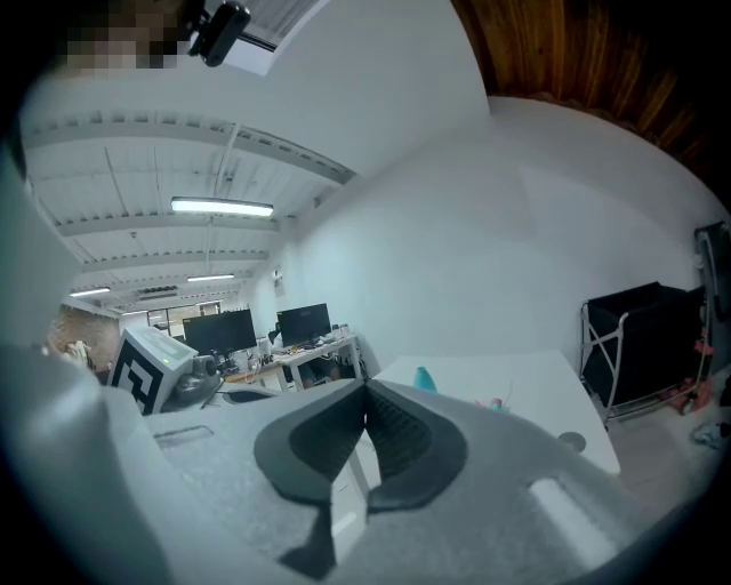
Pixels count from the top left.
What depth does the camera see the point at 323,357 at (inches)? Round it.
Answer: It's 80 inches away.
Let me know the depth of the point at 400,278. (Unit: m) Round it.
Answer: Roughly 1.67 metres from the viewpoint.
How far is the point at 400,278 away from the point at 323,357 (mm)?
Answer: Looks like 1326 millimetres.
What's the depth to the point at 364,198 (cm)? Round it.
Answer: Approximately 180 centimetres.
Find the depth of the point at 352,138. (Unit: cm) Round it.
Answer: It's about 118 centimetres away.
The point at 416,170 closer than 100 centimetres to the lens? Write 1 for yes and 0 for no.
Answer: 0
